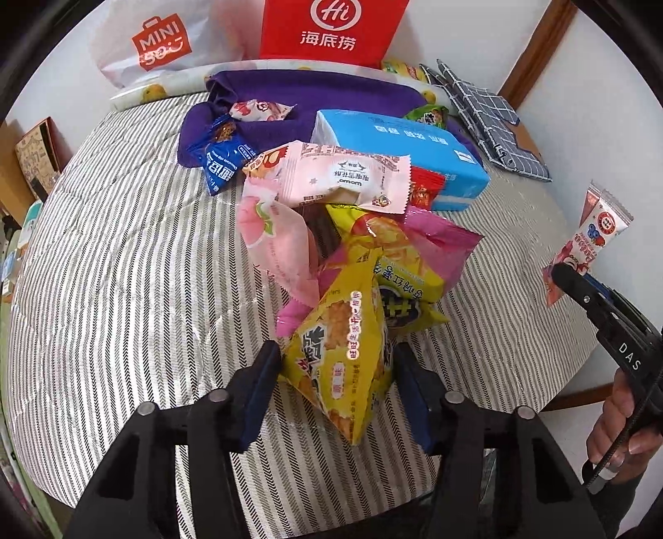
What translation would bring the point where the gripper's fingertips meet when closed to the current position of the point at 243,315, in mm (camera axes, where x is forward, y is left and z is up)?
(17, 56, 14)

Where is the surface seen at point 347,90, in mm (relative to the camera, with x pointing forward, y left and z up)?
(335, -17, 317)

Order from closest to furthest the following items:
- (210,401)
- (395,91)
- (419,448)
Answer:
1. (210,401)
2. (419,448)
3. (395,91)

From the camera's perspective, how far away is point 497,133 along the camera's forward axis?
0.345 meters

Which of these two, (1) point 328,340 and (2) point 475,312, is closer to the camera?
(1) point 328,340

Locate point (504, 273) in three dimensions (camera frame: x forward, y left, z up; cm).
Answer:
(22.2, -17.3, 0.9)

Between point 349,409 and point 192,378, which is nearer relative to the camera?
point 349,409

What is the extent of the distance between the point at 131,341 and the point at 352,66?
1.561 feet

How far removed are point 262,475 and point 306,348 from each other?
88 millimetres

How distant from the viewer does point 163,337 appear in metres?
0.128

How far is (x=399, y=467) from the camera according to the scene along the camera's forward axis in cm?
12.3

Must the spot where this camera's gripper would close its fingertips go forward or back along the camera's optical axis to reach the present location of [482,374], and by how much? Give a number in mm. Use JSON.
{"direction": "forward", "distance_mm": 34}

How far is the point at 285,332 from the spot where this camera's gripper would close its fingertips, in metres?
0.033

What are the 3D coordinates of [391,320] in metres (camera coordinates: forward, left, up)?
(0.124, -0.027, -0.019)

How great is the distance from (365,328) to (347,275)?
25 mm

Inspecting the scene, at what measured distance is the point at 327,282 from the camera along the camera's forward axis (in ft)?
0.404

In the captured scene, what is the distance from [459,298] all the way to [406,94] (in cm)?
38.4

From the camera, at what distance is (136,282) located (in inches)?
5.42

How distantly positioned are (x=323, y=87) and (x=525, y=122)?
621 mm

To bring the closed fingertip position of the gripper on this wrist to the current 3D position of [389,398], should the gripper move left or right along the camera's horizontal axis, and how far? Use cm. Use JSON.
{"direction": "right", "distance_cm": 3.3}

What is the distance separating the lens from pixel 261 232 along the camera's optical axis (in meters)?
0.107

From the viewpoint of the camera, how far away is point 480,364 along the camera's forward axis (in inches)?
6.62

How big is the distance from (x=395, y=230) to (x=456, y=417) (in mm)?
103

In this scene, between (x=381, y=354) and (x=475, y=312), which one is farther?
(x=475, y=312)

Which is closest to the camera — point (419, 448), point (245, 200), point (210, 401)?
point (210, 401)

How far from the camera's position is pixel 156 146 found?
0.683 ft

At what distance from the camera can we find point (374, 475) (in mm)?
118
